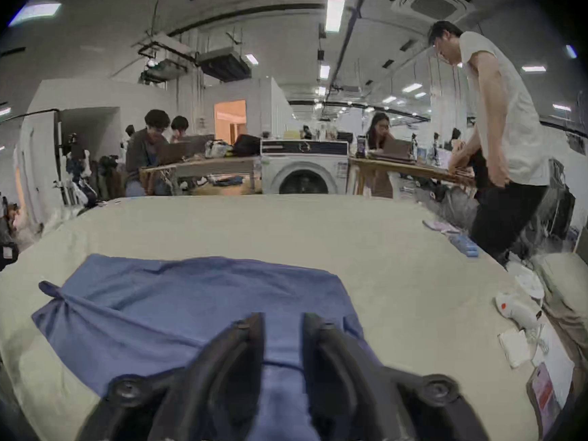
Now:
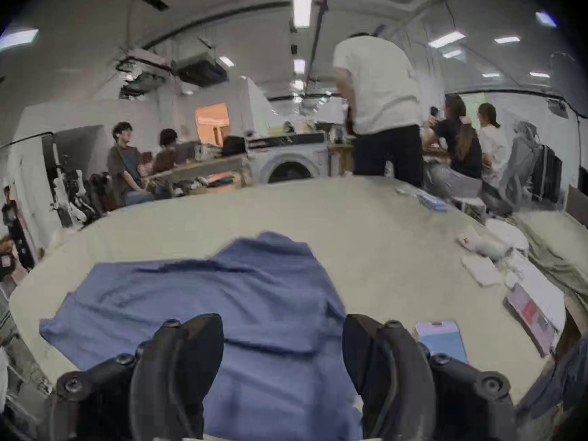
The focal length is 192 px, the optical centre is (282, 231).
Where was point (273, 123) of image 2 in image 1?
[291, 126]
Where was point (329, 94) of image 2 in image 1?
[350, 104]
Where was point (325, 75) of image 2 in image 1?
[349, 84]
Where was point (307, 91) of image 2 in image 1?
[328, 98]
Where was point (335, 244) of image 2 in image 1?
[358, 299]
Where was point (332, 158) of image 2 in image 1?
[350, 172]
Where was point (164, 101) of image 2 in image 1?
[184, 91]
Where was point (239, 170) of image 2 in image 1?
[250, 171]
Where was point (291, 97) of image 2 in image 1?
[312, 103]
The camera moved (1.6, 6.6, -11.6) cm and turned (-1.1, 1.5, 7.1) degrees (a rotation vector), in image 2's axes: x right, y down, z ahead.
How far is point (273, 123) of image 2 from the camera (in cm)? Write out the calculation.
In image 1: (291, 126)
Lens distortion: too large to triangulate
Estimated depth ≈ 705.7 cm
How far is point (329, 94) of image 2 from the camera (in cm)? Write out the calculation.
In image 1: (350, 104)
Lens distortion: too large to triangulate
Estimated depth ≈ 668.0 cm
